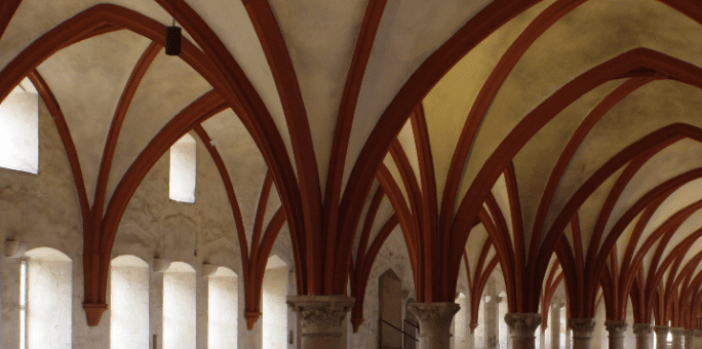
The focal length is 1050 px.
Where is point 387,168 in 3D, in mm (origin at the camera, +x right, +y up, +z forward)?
(677, 104, 19405)

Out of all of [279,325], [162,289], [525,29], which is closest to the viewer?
[525,29]

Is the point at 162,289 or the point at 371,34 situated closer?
the point at 371,34

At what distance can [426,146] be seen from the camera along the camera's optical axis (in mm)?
16931

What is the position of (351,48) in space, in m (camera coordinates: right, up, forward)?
(0.01, 1.51, 12.61)

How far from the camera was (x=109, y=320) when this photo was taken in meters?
20.8

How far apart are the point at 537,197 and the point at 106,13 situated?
9.77 m

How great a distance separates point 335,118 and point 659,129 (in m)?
10.2

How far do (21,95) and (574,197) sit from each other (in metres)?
10.7

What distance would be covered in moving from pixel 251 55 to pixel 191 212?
35.4 ft

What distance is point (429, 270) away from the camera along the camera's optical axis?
56.8 ft

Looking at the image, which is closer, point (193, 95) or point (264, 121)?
point (264, 121)

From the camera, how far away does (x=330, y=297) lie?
42.5 feet

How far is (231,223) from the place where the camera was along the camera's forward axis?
80.3ft

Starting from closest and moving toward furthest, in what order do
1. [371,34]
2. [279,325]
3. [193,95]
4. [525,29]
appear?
[371,34], [525,29], [193,95], [279,325]

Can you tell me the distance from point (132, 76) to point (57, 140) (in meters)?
2.11

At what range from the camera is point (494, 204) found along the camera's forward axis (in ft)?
70.2

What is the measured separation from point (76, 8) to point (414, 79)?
4796mm

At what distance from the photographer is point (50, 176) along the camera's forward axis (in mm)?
19176

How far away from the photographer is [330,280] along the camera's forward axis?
13.1 meters

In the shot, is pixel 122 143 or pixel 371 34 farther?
pixel 122 143

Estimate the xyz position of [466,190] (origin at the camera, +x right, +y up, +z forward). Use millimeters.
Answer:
(1940, -268, 17535)

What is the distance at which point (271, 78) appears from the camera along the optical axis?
12.9 meters
